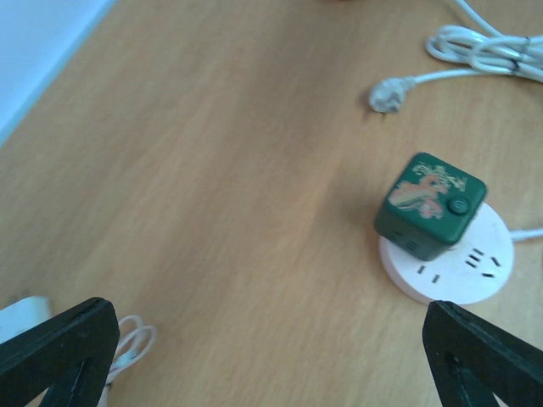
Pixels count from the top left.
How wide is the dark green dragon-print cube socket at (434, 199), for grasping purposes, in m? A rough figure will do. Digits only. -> 0.05
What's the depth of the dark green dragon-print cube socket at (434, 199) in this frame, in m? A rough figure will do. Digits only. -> 0.23
